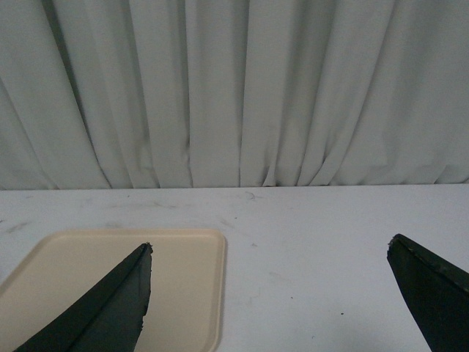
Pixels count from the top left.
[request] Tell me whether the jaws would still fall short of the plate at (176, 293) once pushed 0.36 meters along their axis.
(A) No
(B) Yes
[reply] A
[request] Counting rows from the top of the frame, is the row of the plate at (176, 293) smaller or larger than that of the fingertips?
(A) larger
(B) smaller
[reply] A
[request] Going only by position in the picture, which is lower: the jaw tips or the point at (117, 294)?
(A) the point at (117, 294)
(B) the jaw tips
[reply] A
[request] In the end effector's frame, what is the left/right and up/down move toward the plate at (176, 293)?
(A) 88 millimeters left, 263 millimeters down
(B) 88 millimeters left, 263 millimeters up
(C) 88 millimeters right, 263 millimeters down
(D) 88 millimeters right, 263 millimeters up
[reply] A
